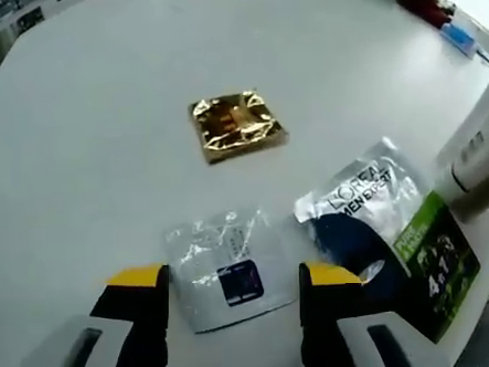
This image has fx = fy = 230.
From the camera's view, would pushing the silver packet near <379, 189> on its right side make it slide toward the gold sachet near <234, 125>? yes
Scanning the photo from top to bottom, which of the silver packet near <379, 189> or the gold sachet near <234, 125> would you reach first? the gold sachet
